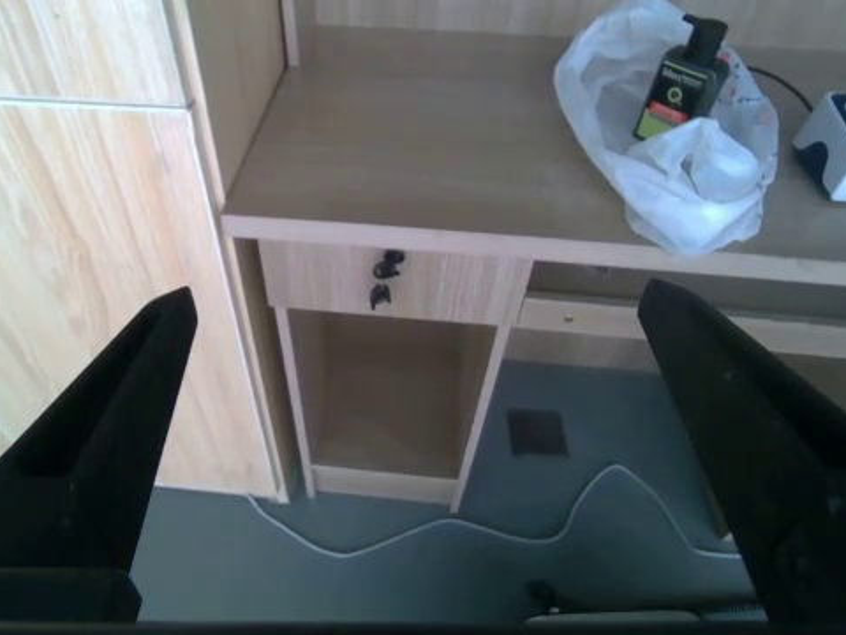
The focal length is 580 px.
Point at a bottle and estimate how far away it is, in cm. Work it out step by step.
Pixel: (691, 73)
Edge pixels: (657, 68), (716, 98)
Size in the image = √((716 − 657)² + (98 − 68)²) = 66 px
Actual size ≈ 6.3 cm
Depth = focal length × actual size ÷ size in the image = 580 × 6.3 ÷ 66 = 55.4 cm
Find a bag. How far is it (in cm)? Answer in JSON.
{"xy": [691, 175], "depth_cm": 48.5}
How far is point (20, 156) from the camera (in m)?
0.510
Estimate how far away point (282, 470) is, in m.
0.897
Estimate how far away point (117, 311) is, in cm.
64.6
